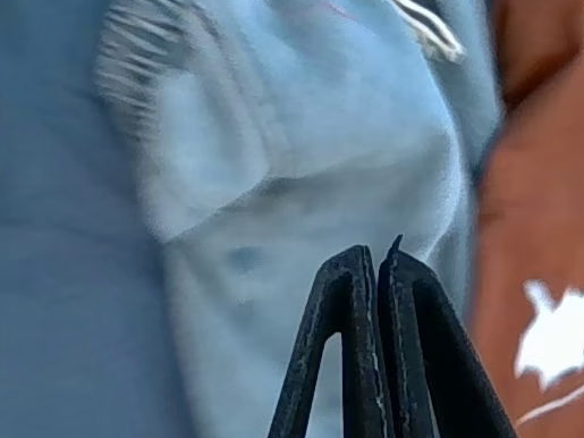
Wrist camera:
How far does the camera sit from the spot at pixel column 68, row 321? 352 mm.
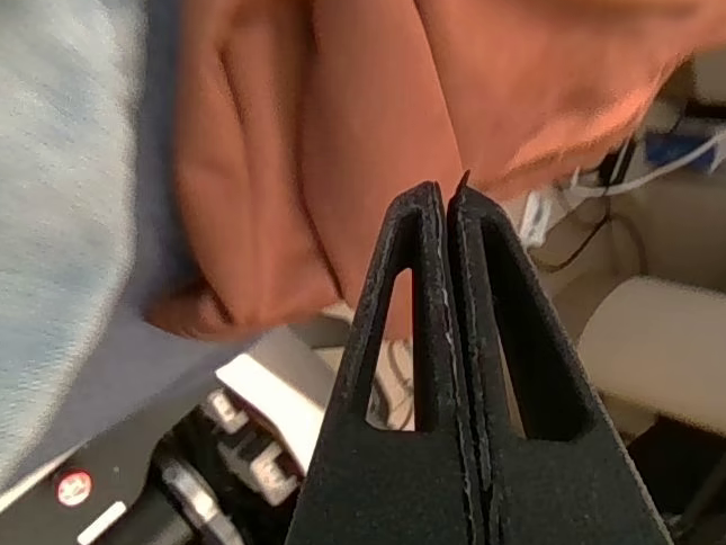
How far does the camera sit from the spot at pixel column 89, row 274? 209 mm.
